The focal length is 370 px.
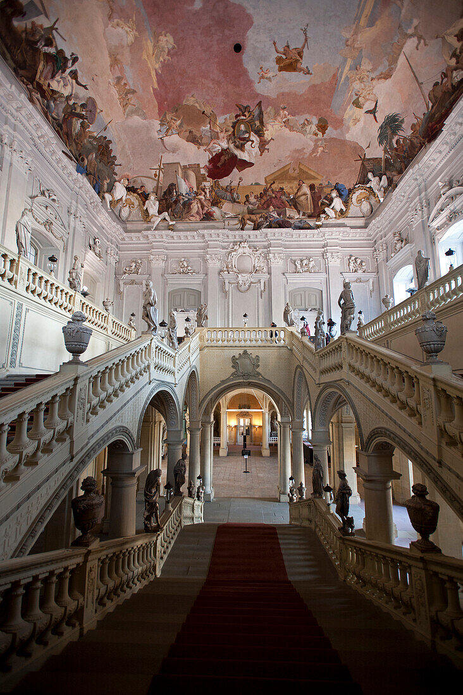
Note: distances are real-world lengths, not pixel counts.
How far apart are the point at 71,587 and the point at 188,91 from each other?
2198cm

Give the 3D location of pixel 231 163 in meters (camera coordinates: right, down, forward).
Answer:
(0.02, -10.82, 21.47)

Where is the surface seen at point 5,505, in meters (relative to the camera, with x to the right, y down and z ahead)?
(-2.13, 1.49, 3.45)

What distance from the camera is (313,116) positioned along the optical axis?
20.0 metres

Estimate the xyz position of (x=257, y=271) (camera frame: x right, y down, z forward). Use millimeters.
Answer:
(1544, -4483, 21516)

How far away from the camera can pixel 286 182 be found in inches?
861

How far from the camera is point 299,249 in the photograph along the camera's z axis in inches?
858

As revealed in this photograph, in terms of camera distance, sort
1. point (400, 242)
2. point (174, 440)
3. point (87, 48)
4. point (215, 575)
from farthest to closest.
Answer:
point (400, 242), point (87, 48), point (174, 440), point (215, 575)

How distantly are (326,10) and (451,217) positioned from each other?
10.8 metres

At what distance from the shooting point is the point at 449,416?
4590 mm

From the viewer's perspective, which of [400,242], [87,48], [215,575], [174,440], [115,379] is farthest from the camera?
[400,242]

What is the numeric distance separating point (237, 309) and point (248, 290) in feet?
4.31

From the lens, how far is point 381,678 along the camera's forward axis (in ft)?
8.77

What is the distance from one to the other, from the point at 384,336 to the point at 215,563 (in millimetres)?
8823

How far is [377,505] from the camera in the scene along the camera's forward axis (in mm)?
6832

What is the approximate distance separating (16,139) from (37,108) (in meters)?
1.57

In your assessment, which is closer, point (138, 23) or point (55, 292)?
point (55, 292)

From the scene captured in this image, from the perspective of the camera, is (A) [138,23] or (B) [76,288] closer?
(B) [76,288]

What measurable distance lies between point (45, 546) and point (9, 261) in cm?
598

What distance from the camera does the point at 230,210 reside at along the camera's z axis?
22.0 metres

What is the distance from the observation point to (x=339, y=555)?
283 inches

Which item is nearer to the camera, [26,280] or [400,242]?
[26,280]

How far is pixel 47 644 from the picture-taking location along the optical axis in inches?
116
